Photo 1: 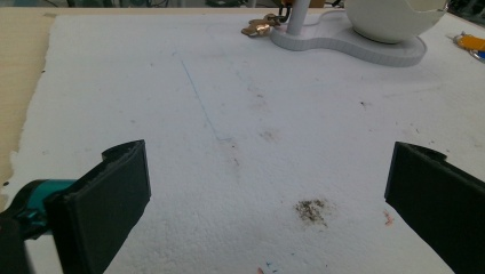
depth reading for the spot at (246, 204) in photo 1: 169 millimeters
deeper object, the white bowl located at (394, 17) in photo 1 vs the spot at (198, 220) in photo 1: the white bowl located at (394, 17) in photo 1
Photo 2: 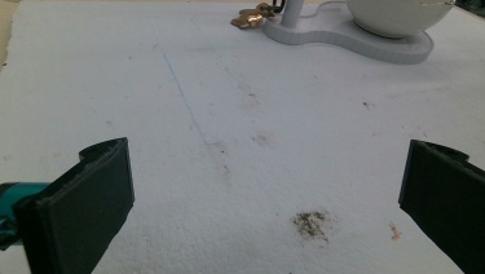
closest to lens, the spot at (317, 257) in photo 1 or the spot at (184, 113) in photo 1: the spot at (317, 257) in photo 1
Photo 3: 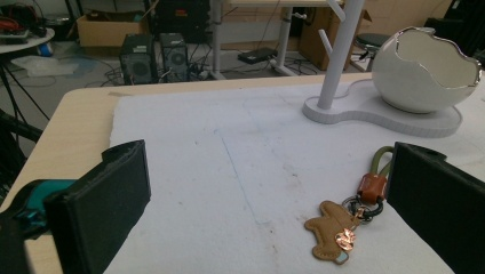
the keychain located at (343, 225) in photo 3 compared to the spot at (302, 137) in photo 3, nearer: the keychain located at (343, 225) in photo 3
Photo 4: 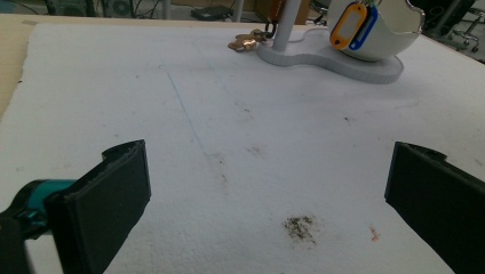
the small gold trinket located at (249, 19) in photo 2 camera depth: 352 millimeters
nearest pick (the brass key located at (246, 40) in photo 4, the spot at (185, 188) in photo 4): the spot at (185, 188) in photo 4
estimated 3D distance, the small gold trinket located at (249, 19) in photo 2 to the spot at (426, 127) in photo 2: 233 millimeters
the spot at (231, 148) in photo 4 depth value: 212 millimeters
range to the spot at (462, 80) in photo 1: 348 millimeters
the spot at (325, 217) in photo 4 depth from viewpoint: 181 millimeters
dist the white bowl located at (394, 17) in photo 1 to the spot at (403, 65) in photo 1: 68 millimeters
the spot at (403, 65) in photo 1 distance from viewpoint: 348 millimeters
